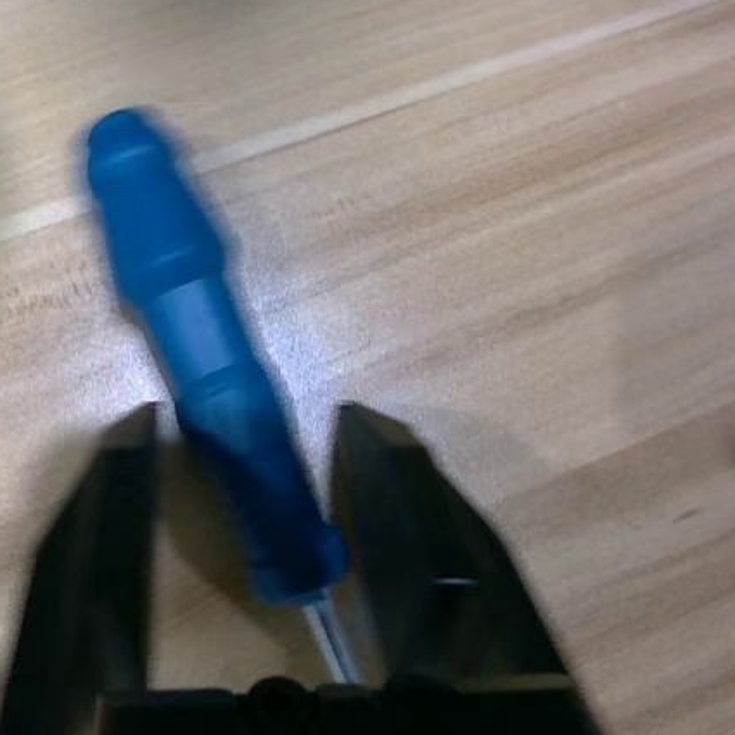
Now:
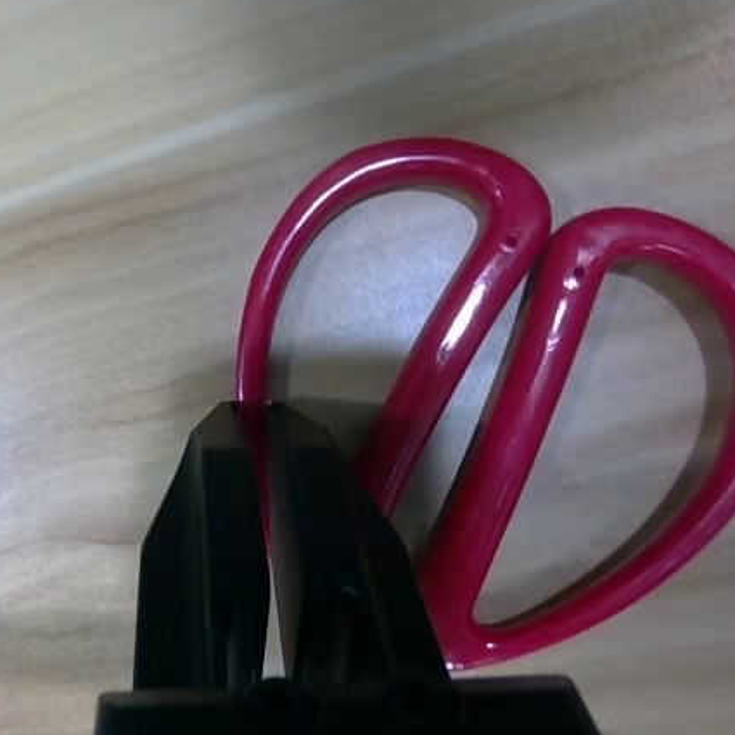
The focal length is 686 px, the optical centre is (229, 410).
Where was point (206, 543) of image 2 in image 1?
on the gripper
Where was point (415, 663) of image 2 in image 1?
on the gripper
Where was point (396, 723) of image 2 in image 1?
on the gripper
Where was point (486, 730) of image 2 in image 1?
on the gripper
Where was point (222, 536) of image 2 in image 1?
on the gripper
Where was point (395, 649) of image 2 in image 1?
on the gripper
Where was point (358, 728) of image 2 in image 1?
on the gripper
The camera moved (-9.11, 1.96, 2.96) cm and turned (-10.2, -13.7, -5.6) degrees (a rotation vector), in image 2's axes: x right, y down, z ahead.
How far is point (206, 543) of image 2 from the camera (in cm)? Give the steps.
Same point in image 1: it moves with the camera, so can't triangulate
Depth ≈ 9.1 cm
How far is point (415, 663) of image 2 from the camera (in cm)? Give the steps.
Same point in image 1: it moves with the camera, so can't triangulate
Depth ≈ 7.6 cm
